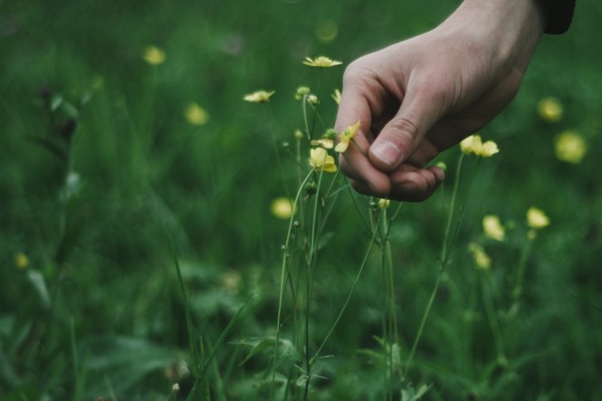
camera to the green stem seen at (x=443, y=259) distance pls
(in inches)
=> Somewhere near 25.0 inches.
